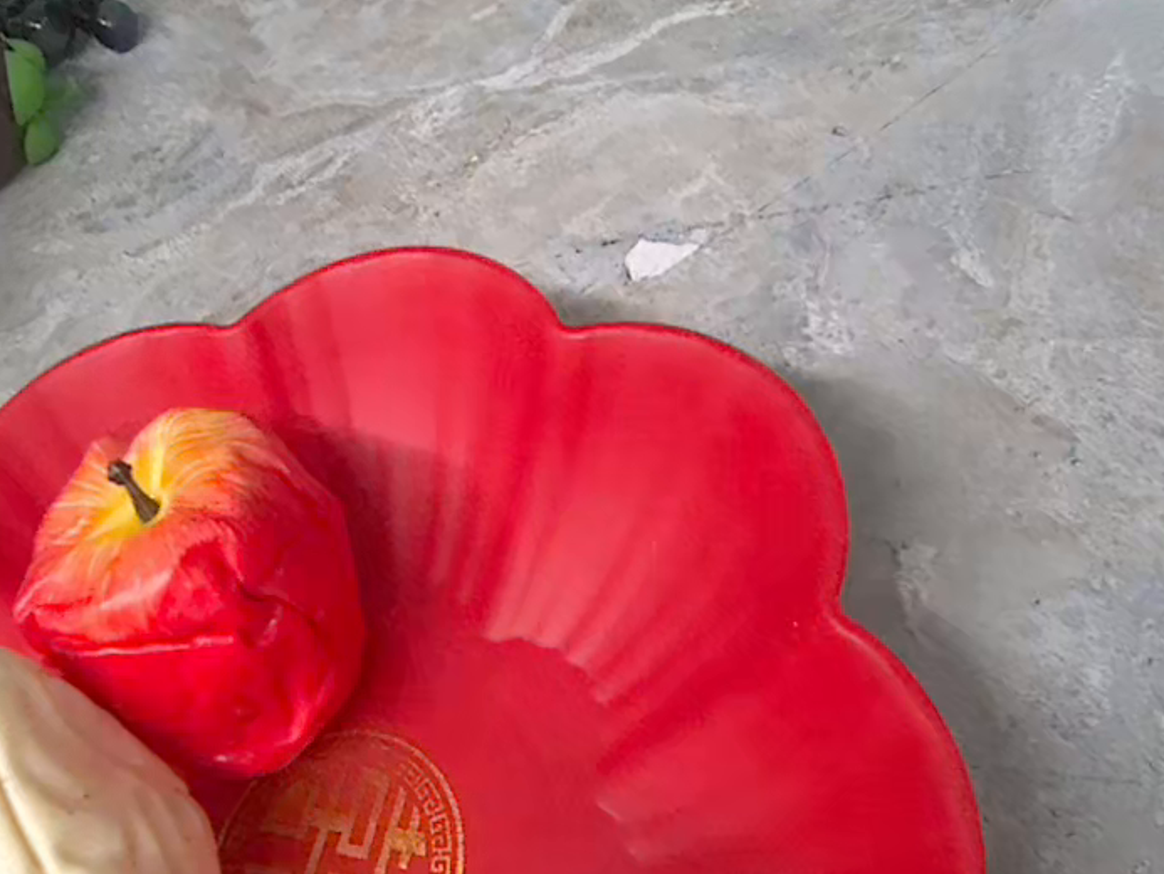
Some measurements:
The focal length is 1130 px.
Let's figure out how wide the wrinkled apple at (194,614) is. Report lengths in cm.
about 7.3 centimeters
Need depth of the wrinkled apple at (194,614) from the camera. Report lengths in cm.
about 22.0 centimeters
